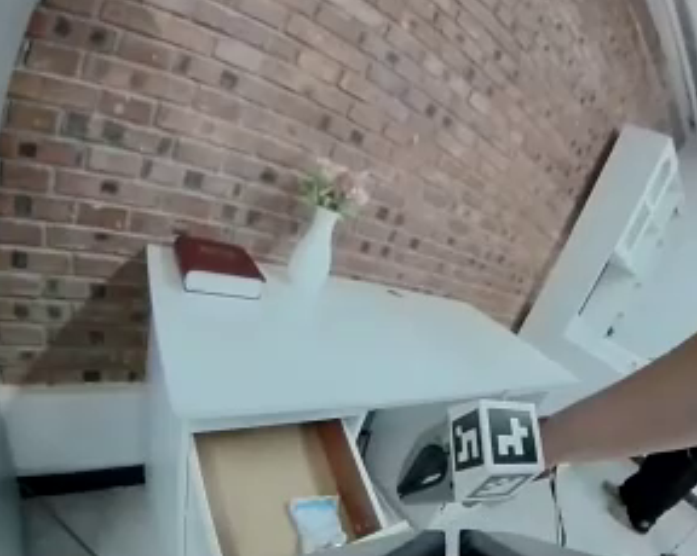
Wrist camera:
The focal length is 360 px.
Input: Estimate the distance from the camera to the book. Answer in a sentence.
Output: Its depth is about 84.9 centimetres.
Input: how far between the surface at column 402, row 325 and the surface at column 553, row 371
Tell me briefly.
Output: approx 65.8 centimetres
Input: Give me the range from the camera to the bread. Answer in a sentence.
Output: I can't spot any bread.
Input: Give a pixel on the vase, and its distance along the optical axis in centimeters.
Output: column 313, row 238, 105.6 centimetres
